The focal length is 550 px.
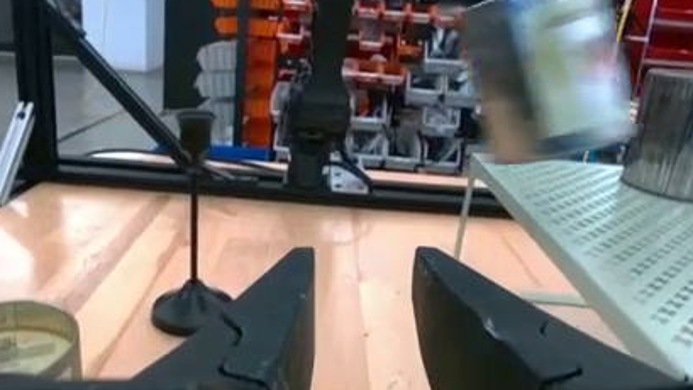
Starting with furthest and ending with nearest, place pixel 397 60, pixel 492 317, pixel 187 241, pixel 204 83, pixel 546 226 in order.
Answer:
pixel 204 83 > pixel 397 60 > pixel 187 241 > pixel 546 226 > pixel 492 317

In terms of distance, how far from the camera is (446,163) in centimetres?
250.5

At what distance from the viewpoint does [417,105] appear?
2.310 meters

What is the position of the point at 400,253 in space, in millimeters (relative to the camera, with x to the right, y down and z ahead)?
(58, 64, 614)

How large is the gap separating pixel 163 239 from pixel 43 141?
25.8cm

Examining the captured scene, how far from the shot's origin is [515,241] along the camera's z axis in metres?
0.676

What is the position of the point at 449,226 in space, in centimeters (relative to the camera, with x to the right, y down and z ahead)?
(12.9, 3.9, 70.8)

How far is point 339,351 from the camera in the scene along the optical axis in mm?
433

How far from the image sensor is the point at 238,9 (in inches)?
99.47

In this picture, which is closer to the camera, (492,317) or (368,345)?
(492,317)

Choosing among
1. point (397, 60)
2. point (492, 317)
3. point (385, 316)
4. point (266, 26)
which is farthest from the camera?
point (266, 26)

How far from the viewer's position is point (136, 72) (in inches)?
177.78

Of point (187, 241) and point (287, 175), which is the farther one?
point (287, 175)

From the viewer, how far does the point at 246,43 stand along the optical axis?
8.410 feet

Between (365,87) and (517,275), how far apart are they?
1.834 metres

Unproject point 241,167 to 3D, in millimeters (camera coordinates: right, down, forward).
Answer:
(-156, -42, 805)

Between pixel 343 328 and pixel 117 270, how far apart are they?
8.82 inches

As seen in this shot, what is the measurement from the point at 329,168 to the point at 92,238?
0.326 meters

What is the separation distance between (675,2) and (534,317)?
13.257 feet

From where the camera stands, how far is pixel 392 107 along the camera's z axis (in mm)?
2396

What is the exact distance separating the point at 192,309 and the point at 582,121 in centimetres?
31.6

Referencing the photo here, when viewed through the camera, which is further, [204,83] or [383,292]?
[204,83]

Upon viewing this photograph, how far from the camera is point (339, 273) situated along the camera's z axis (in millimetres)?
556
